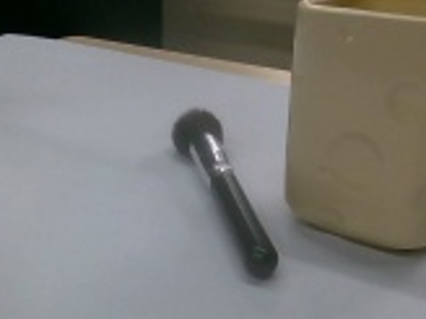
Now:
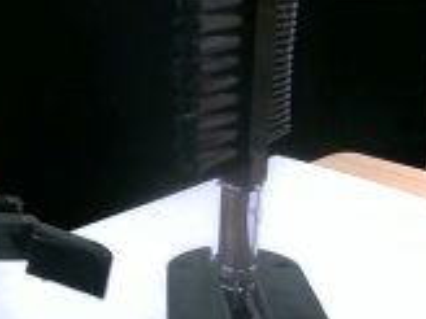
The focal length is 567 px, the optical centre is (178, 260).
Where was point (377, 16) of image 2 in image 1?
out of view
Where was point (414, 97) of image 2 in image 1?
[143, 13]
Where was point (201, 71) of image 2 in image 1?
moved
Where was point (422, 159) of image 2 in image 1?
hidden
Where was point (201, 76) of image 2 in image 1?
moved
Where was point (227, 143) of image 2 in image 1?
moved
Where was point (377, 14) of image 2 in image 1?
out of view
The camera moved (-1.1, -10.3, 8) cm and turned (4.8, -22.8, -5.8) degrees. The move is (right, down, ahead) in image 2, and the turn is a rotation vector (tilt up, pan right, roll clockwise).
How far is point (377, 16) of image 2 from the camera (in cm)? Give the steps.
Same point in image 1: out of view, so can't triangulate
Depth ≈ 124.7 cm
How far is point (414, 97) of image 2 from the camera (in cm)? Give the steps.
Same point in image 1: (143, 13)
Lens distortion: small
Corrected for the turn = (143, 13) rotated by (-4.8, 22.8, 5.8) degrees = (398, 64)
Parallax in y = 64 - 97 = -33 px
Pixels from centre = 64 - 260 = -196 px
Depth = (focal length * move down - pixels from centre * move ahead) / parallax = (567 * (-10.3) - (-196) * 8) / (-33) = (-5840.1 - (-1568)) / (-33) = -4272.1 / (-33) = 129.5 cm
